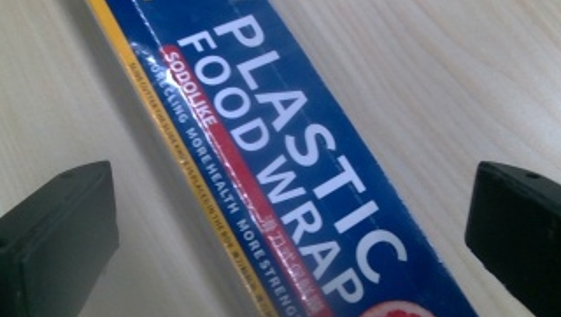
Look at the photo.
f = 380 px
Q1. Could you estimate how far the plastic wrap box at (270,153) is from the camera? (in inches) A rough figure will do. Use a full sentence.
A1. Relative to the camera, the plastic wrap box at (270,153) sits at a depth of 4 in.

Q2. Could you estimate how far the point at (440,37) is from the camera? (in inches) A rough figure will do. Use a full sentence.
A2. Relative to the camera, the point at (440,37) sits at a depth of 7 in.

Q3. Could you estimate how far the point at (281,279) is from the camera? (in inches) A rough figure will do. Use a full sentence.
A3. Relative to the camera, the point at (281,279) sits at a depth of 4 in.

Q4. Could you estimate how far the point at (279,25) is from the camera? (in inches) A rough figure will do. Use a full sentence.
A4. Relative to the camera, the point at (279,25) sits at a depth of 5 in.

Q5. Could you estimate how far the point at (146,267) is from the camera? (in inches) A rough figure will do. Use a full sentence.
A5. Relative to the camera, the point at (146,267) sits at a depth of 6 in.

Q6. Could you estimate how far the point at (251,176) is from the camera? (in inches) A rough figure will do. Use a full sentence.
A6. Relative to the camera, the point at (251,176) sits at a depth of 4 in.

